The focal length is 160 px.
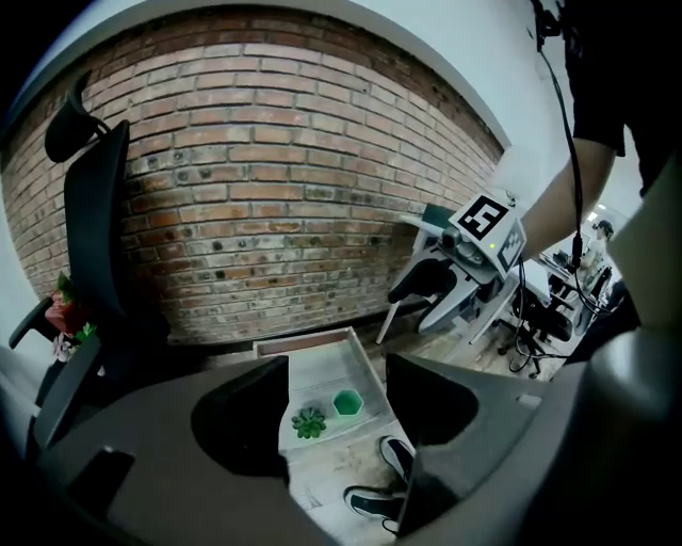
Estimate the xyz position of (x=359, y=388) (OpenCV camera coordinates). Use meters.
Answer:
(0.053, 0.339, 0.421)

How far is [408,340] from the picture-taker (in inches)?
40.67

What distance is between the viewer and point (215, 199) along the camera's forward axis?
1.332ft

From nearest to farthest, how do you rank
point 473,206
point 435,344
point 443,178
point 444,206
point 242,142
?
point 473,206 < point 242,142 < point 443,178 < point 444,206 < point 435,344

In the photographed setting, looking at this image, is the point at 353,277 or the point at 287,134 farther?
the point at 353,277

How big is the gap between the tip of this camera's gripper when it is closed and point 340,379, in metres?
0.425

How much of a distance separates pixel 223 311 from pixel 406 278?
74.2 cm

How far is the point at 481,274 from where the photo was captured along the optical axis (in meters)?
0.161

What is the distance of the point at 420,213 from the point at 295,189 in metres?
0.625

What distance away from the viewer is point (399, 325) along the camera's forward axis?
1136mm

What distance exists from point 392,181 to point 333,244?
0.370 m

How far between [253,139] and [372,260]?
694 mm

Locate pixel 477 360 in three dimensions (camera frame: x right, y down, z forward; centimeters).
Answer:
(101.5, 64.7, 91.2)

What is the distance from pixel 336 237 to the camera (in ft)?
2.147

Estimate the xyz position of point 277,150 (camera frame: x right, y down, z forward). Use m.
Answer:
(-0.196, -0.379, 0.409)

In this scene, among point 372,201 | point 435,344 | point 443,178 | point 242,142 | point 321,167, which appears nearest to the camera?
point 242,142

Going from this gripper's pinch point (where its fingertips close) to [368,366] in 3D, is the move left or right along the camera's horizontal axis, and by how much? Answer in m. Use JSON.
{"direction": "right", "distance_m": 0.071}

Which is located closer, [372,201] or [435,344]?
[372,201]

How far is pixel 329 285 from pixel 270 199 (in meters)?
0.458

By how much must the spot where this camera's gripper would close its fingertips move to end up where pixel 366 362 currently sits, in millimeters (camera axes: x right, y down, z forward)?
(66, 213, 344)

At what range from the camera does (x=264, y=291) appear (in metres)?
0.652

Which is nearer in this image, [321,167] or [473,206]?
[473,206]

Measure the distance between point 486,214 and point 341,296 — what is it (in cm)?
75.5

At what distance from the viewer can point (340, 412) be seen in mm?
328

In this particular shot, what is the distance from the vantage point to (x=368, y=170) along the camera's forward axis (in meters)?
0.550

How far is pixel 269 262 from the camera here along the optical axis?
0.594m

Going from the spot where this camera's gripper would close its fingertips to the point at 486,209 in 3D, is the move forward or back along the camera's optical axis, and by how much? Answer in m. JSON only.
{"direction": "forward", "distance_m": 0.041}
